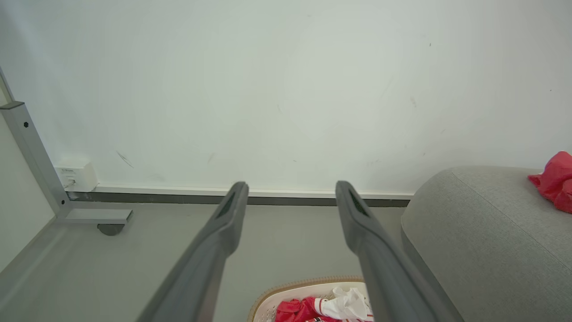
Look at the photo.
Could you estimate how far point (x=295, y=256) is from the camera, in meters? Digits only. 0.667
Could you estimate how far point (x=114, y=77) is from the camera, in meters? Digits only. 0.556
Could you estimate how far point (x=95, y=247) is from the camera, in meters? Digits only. 0.595
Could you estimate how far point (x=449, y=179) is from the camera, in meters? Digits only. 0.547
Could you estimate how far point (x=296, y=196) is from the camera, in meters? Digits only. 0.820
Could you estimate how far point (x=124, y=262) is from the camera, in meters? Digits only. 0.574
